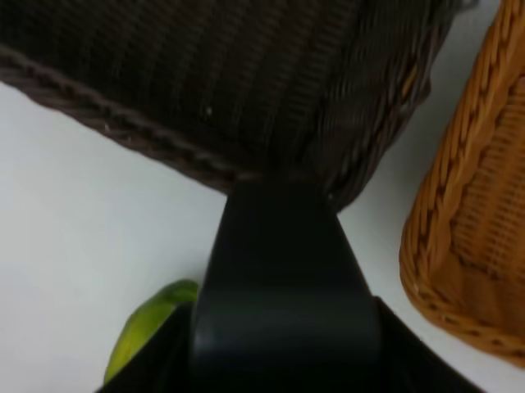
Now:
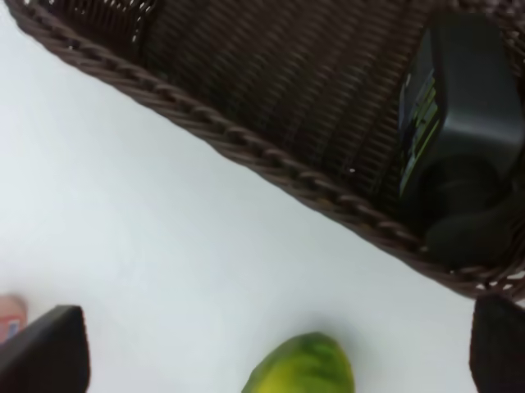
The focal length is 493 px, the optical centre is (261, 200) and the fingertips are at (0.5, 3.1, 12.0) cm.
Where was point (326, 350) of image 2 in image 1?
[186, 294]
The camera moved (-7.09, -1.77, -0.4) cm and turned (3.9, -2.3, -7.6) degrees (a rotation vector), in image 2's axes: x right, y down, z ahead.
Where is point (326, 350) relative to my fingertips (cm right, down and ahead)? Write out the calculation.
Match in image 1: (186, 294)
Lens distortion: small
With the camera's turn undone = (186, 294) rotated by (-3.9, 2.3, 7.6) degrees = (191, 319)
Parallax in x = 191 − 326 = -135 px
Pixels from centre = 191 − 261 = -70 px
Depth = (focal length × move right − pixels from centre × move ahead) ÷ parallax = (493 × (-7.09) − (-70) × (-0.4)) ÷ (-135) = (-3495.37 − 28) ÷ (-135) = -3523.37 ÷ (-135) = 26.1 cm
Right of the camera = (x − centre x) × depth ÷ focal length = (326 − 261) × 26.1 ÷ 493 = 3.4 cm
Down from the camera = (y − centre y) × depth ÷ focal length = (350 − 200) × 26.1 ÷ 493 = 7.9 cm
Offset = (right, down, depth) − fingertips = (3.4, 7.9, 26.1) − (0.5, 3.1, 12.0) = (2.9, 4.8, 14.1) cm
Would closing now pinch that exact spot? no
